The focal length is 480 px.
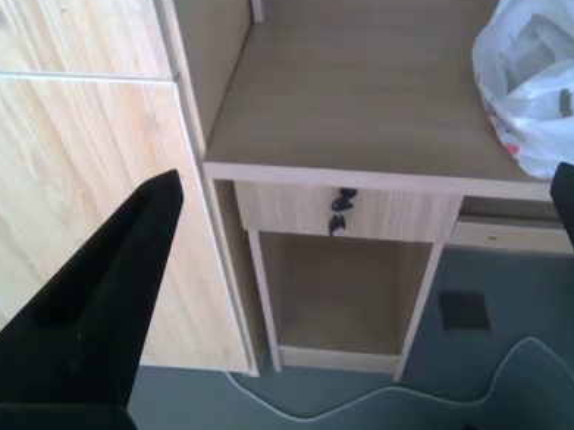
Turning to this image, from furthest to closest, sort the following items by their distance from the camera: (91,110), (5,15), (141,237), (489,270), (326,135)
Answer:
(489,270), (326,135), (91,110), (5,15), (141,237)

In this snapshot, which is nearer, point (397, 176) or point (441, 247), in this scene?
point (397, 176)

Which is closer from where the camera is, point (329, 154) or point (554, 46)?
point (329, 154)

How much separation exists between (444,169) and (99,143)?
0.377 m

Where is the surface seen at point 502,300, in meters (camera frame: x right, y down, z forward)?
(0.490, 0.194, 1.066)

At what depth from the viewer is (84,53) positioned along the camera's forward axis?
1.486ft

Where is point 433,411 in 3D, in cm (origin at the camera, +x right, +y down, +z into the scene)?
(29.4, 39.3, 95.0)

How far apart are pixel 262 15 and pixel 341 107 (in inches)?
8.78

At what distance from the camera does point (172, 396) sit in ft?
3.265

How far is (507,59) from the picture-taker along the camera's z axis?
58.6cm

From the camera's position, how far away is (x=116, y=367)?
10.0 cm

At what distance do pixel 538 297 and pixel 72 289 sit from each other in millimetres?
1163

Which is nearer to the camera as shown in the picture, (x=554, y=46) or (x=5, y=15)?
(x=5, y=15)

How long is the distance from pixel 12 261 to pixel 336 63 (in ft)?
1.802

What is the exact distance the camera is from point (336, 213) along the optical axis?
1.890 ft

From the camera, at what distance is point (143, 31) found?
42.9 centimetres

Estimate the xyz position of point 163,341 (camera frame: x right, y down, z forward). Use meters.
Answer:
(-0.218, 0.226, 0.881)

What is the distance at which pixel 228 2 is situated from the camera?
0.588 metres

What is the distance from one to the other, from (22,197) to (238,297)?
323 mm

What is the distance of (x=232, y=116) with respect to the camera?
0.584 meters

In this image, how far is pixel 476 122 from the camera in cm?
56.4

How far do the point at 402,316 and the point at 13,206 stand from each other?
0.638 meters

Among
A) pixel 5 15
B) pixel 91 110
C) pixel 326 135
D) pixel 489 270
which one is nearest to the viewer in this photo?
pixel 5 15
